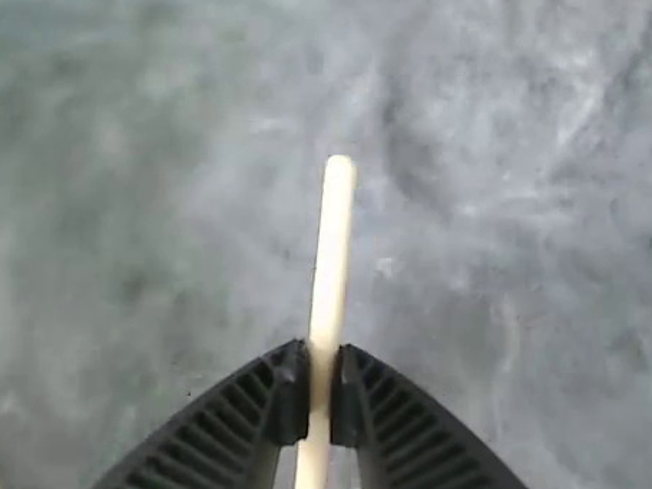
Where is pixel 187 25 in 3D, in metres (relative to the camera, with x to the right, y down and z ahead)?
(-0.034, -0.054, 0.161)

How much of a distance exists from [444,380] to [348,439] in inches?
1.67

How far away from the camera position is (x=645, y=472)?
0.466 feet

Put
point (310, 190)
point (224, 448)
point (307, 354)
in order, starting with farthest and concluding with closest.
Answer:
point (310, 190) > point (307, 354) > point (224, 448)

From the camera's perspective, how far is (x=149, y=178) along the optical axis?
0.166 m

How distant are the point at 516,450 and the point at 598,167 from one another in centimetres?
6.7

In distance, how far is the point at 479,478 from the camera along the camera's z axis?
0.305ft

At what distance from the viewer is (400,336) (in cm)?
15.3

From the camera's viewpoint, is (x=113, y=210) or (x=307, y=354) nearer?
(x=307, y=354)

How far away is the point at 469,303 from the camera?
0.149 metres

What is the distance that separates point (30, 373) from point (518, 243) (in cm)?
13.1

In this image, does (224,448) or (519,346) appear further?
(519,346)

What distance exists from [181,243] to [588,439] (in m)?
0.107

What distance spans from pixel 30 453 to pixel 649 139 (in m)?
0.174

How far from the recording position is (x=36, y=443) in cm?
17.8

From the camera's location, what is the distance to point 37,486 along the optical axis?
17.9 cm

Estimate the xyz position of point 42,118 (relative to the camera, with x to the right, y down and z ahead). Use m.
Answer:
(-0.073, -0.033, 0.172)

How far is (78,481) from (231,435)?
0.320 feet

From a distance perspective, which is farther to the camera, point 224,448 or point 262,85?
point 262,85

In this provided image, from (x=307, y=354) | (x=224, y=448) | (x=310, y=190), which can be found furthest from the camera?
(x=310, y=190)

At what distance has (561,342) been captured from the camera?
0.475 ft

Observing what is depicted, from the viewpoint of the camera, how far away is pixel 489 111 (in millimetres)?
145

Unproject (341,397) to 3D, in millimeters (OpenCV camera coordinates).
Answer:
(3, 28, 119)
